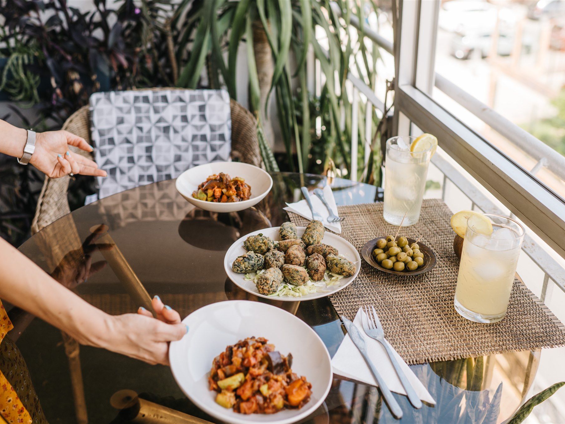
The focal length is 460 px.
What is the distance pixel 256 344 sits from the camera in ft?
2.38

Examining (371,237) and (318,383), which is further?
(371,237)

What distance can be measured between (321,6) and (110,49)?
3.61ft

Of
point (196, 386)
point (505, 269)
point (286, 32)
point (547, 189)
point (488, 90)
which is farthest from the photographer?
point (488, 90)

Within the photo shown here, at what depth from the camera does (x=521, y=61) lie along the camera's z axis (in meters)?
13.7

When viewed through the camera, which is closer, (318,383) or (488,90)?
(318,383)

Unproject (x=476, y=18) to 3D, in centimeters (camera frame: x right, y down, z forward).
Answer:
(526, -523, 1261)

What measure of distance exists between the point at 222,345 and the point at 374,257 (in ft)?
1.38

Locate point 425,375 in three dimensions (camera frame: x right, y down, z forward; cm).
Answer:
(24, 27, 77)

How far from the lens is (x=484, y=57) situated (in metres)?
14.9

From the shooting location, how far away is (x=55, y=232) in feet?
3.93

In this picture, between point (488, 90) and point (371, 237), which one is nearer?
point (371, 237)

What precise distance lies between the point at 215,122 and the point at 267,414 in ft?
4.96

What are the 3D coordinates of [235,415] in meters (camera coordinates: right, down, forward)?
(-0.07, 0.29, 0.65)

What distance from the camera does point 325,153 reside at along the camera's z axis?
9.69 ft

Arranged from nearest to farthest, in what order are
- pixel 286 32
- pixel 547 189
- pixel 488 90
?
pixel 547 189 < pixel 286 32 < pixel 488 90

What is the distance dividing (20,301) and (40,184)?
2.28 m

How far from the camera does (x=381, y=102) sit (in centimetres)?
237

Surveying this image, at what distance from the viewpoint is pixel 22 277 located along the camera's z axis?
0.64 meters

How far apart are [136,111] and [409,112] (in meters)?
1.13

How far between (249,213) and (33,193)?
175 cm

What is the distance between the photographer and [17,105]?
245 centimetres

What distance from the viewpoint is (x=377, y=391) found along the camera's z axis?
740 mm
